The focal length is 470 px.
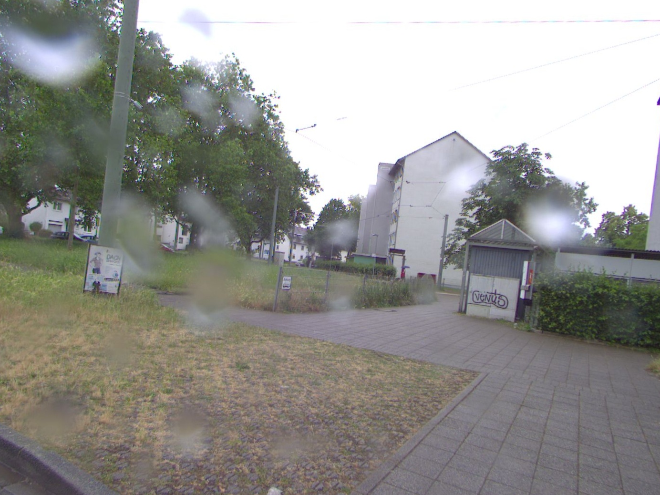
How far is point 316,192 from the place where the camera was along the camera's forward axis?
159ft

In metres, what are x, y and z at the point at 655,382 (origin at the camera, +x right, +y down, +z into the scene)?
(5.27, 2.10, 7.74)

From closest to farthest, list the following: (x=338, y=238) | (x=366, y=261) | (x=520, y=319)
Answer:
(x=520, y=319) < (x=366, y=261) < (x=338, y=238)

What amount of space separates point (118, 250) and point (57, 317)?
6.95 feet

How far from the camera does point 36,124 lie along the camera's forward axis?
2159 centimetres

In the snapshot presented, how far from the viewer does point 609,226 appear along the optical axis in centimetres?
7151

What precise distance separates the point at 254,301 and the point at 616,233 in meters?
76.5

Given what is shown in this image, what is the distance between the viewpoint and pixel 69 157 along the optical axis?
21186mm

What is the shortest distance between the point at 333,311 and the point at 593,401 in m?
8.22

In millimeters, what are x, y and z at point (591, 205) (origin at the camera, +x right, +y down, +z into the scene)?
(36192, -5507, 67216)

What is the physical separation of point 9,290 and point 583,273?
43.7ft

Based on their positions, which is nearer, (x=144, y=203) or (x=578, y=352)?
(x=578, y=352)

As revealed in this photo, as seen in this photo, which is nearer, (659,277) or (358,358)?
(358,358)

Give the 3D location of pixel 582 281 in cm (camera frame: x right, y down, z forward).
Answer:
(654, 86, 1249)

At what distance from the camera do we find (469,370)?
731cm

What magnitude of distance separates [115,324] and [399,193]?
174 feet

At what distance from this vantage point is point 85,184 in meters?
23.9

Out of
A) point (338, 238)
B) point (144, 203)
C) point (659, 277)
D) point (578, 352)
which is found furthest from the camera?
point (338, 238)

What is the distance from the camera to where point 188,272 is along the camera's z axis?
17745mm

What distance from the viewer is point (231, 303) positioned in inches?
488

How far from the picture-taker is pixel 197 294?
13.3 m

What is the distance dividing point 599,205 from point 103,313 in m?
73.0
